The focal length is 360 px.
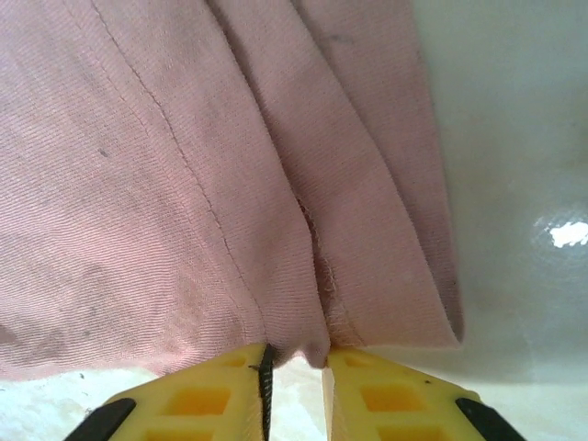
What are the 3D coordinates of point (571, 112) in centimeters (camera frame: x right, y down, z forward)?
(4.7, -1.9, 6.1)

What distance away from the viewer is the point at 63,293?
10.4cm

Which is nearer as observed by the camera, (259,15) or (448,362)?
(259,15)

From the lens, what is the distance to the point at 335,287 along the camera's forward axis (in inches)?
3.25

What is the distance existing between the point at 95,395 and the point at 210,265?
0.11 m

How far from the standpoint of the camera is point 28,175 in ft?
0.29

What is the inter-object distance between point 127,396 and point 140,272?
1.45 inches

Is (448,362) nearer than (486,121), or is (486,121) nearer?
(486,121)

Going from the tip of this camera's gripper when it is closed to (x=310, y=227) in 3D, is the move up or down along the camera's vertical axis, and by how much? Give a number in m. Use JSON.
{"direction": "up", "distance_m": 0.035}

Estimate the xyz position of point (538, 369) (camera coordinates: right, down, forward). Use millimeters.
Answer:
(56, 33, 82)

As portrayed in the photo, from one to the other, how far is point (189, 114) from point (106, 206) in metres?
0.03

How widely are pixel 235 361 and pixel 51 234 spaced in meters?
0.06

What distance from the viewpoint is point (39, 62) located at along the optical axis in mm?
79

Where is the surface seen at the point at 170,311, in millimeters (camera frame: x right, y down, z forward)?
(-33, 23, 96)

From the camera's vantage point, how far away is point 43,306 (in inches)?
4.21

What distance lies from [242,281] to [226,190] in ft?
0.07

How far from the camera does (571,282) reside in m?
0.07

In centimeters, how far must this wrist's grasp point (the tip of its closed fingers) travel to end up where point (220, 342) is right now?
2.0

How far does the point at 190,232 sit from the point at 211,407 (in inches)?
1.51

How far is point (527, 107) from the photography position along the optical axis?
2.45 inches

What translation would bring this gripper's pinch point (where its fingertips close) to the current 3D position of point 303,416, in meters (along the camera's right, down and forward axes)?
(0.002, 0.026, 0.021)

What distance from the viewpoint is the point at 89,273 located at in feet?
0.33

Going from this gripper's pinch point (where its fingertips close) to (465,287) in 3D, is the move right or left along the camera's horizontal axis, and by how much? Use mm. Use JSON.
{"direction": "right", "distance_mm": 37}

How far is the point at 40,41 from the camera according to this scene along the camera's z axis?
0.08 meters
